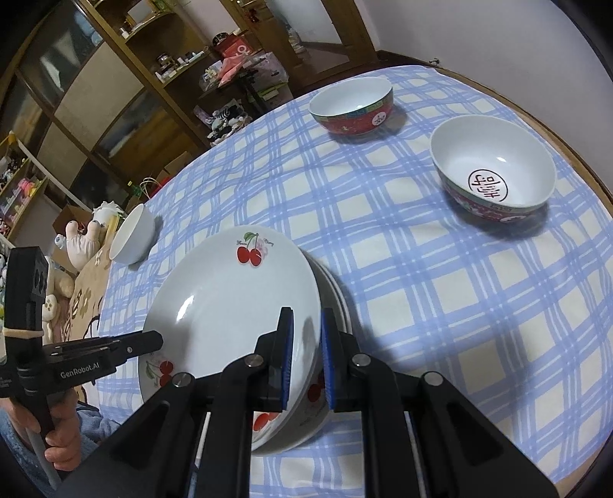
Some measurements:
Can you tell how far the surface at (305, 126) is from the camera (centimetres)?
33.5 cm.
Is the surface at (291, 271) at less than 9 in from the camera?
yep
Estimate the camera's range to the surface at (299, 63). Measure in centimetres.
Looks like 145.0 cm.
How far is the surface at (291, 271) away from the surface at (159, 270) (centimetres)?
Looks like 28.7 cm.
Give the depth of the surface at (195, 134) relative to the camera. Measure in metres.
That's 1.211 m.
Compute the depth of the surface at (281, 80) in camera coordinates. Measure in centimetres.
Maybe 123.5 cm.
